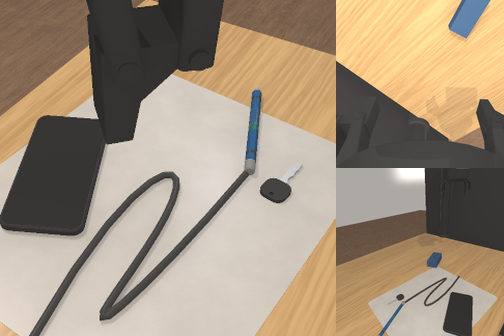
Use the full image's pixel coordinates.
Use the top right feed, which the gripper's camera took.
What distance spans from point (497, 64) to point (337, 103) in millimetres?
429

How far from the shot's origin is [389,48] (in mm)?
427

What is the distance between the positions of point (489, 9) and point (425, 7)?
0.146 metres

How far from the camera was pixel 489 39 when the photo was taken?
1.297 feet

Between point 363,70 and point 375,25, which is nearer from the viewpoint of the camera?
point 375,25

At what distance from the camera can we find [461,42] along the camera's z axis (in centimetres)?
40.4

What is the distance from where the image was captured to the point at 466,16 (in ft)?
1.098

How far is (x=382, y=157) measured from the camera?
5.3cm

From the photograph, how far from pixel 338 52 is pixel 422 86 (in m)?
0.240

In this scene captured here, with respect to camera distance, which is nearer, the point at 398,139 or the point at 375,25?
the point at 375,25

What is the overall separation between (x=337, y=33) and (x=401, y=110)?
0.302 meters

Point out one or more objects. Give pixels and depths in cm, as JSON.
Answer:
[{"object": "block", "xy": [467, 16], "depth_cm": 33.5}]

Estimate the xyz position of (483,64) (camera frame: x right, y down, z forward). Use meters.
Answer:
(0.176, -0.054, 0.437)

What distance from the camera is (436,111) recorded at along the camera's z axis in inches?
21.74

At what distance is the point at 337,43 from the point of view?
1.402 feet

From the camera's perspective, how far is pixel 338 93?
1.441 feet

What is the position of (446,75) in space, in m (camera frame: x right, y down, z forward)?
(0.077, -0.024, 0.465)
